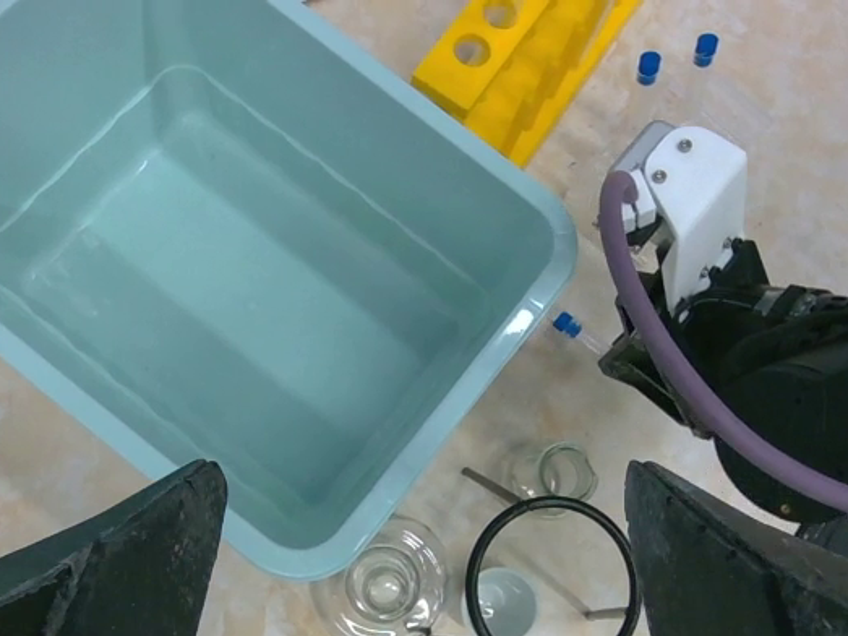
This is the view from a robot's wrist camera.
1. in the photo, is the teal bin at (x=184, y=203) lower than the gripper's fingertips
Nope.
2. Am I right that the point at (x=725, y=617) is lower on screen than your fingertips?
Yep.
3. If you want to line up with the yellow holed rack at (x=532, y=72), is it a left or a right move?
right
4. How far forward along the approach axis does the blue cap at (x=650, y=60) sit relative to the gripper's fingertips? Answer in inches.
The blue cap at (x=650, y=60) is 13.6 in ahead.
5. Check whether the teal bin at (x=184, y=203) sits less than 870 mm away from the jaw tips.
Yep
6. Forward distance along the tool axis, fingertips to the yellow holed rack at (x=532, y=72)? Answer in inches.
The yellow holed rack at (x=532, y=72): 15.3 in.
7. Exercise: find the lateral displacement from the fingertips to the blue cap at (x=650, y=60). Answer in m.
Something like 0.139 m to the right.
